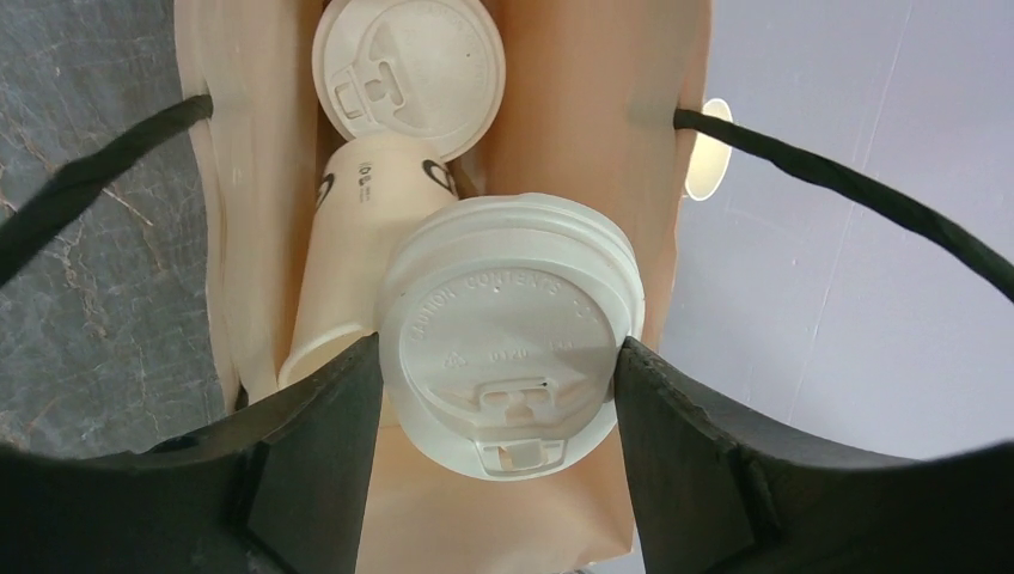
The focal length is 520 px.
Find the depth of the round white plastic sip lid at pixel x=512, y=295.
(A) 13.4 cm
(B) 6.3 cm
A
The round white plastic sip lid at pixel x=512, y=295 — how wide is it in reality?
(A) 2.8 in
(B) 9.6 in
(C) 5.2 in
A
